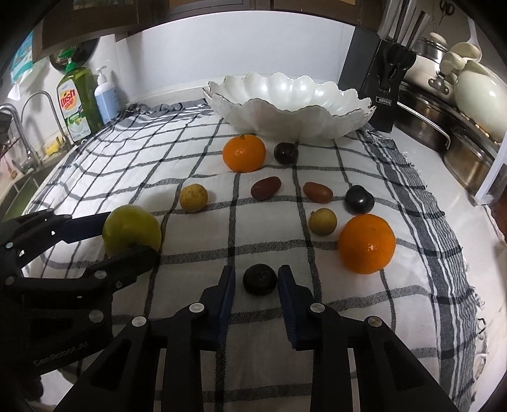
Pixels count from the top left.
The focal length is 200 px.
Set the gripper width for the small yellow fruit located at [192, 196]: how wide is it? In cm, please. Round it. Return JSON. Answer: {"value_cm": 3}
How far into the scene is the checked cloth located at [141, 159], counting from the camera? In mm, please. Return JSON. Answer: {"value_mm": 244}
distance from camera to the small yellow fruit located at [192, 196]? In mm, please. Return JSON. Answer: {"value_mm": 162}
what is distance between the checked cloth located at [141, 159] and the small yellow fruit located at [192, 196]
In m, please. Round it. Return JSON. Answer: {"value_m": 0.16}
